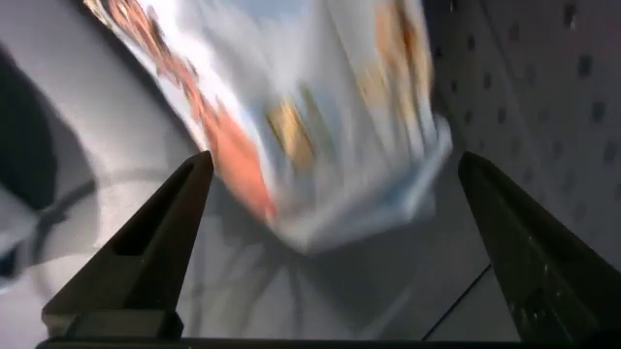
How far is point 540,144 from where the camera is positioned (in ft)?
0.69

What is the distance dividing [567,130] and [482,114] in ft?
0.16

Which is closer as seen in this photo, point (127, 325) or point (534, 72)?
point (127, 325)

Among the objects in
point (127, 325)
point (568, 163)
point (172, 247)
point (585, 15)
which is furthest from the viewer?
point (568, 163)

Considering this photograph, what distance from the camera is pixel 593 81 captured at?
165mm

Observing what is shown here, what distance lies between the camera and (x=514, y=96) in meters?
0.20

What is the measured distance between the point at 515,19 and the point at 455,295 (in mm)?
209

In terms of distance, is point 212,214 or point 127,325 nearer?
point 127,325

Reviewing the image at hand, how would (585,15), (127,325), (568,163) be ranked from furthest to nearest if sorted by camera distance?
(568,163), (585,15), (127,325)

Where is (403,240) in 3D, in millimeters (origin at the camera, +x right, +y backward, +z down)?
(70, -242, 49)

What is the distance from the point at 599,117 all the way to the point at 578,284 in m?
0.15

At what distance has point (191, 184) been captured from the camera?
104mm

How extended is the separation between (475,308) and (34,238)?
12.49 inches

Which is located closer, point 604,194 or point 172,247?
point 172,247

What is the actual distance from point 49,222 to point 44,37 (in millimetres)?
85

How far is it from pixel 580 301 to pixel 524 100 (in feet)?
0.55

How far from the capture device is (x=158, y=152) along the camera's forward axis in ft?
0.55

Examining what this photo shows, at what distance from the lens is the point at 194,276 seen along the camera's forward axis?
0.18 meters

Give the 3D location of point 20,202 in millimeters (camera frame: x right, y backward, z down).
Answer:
(-133, -149, 12)

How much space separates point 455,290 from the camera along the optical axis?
27.1cm

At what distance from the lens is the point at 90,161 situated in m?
0.16

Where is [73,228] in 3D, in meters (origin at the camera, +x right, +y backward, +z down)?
(-0.116, -0.158, 0.026)

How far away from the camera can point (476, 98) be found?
0.22m
